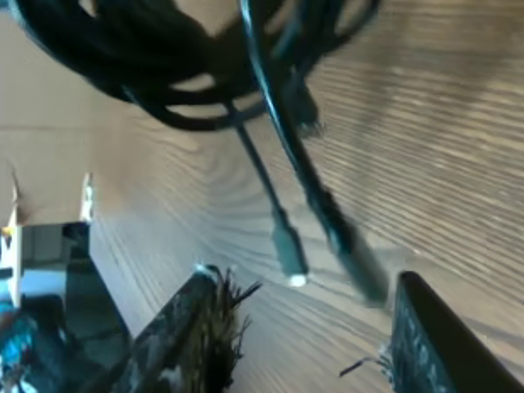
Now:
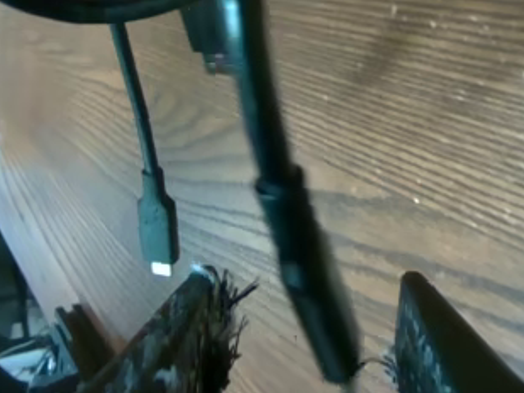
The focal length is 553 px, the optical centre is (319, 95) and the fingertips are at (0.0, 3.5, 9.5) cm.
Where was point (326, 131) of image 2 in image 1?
[345, 191]
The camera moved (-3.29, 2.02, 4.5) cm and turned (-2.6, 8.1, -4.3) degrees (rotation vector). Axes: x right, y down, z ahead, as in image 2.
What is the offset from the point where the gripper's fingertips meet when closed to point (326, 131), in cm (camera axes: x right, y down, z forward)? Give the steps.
Match in image 1: (345, 191)
Lens distortion: small
With the camera's turn undone = (345, 191) rotated by (2.6, -8.1, 4.3) degrees = (260, 164)
Disparity in x = 260 − 326 = -66 px
Pixels from centre = 260 − 319 = -59 px
Depth = (focal length × move right − pixels from centre × move ahead) ÷ disparity = (553 × (-3.29) − (-59) × 4.5) ÷ (-66) = (-1819.37 − (-265.5)) ÷ (-66) = -1553.87 ÷ (-66) = 23.5 cm
Right of the camera = (x − centre x) × depth ÷ focal length = (326 − 319) × 23.5 ÷ 553 = 0.3 cm
Down from the camera = (y − centre y) × depth ÷ focal length = (131 − 95) × 23.5 ÷ 553 = 1.5 cm
From the fingertips = (right, down, depth) − fingertips = (0.3, 1.5, 23.5) − (0.0, 3.5, 9.5) = (0.3, -2.0, 14.0) cm
Between the fingers? no
